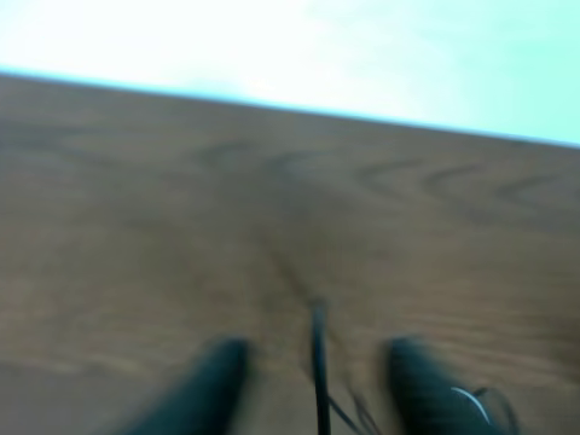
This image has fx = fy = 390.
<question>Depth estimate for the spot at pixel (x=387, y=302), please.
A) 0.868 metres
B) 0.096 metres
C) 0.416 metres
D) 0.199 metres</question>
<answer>C)</answer>
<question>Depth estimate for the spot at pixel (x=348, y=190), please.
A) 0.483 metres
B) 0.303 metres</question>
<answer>A)</answer>
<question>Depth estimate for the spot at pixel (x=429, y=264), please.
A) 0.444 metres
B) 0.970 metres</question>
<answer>A)</answer>
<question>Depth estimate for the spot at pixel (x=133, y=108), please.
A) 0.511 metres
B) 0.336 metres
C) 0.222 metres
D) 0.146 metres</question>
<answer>A)</answer>
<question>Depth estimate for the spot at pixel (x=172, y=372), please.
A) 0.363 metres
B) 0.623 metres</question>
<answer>A)</answer>
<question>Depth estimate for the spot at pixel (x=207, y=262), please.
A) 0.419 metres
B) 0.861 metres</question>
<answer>A)</answer>
